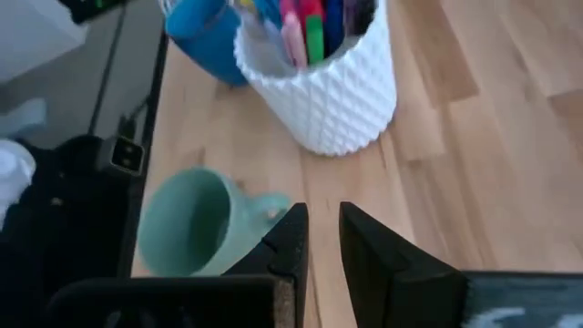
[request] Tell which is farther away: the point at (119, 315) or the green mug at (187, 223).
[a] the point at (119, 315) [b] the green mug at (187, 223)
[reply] b
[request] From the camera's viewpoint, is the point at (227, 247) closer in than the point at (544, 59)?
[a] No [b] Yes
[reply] b
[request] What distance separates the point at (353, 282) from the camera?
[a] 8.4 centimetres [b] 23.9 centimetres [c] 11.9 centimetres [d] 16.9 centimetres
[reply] a
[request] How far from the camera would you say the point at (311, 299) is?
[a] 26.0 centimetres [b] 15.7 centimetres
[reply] a
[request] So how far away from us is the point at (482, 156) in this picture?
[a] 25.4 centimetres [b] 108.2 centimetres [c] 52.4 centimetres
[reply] a
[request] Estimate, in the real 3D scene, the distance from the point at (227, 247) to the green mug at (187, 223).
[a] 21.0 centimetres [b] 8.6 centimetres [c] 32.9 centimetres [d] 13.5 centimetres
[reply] b
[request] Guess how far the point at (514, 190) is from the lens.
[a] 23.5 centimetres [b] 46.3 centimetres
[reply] a
